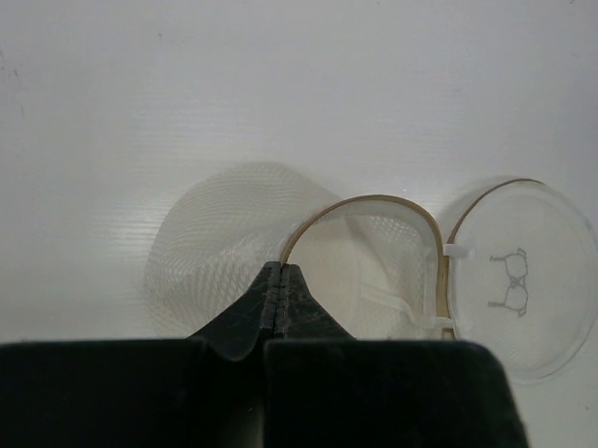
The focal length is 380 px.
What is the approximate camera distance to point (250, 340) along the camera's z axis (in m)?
0.076

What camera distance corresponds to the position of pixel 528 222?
12.56 inches

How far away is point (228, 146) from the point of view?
300mm

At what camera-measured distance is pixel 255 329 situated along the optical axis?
8.2 centimetres

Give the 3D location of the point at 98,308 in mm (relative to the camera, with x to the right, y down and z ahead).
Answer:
(-149, 63, 279)

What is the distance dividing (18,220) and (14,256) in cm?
2.7

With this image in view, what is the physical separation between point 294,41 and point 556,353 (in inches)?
13.37

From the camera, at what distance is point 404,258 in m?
0.291

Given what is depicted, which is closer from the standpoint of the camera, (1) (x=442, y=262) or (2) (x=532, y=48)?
(1) (x=442, y=262)

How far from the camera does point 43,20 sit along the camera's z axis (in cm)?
29.4

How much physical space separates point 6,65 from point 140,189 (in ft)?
0.454

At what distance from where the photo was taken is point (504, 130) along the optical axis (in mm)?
328

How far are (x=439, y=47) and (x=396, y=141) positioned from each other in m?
0.094

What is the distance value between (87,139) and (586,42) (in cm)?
43.8

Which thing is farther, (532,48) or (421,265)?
(532,48)

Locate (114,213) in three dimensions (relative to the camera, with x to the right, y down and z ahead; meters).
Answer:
(-0.140, -0.008, 0.286)

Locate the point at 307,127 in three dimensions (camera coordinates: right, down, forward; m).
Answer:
(0.007, -0.078, 0.309)

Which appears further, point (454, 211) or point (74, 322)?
point (454, 211)

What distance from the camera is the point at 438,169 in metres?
0.318

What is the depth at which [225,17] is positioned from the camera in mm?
309

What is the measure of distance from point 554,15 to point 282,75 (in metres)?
0.255
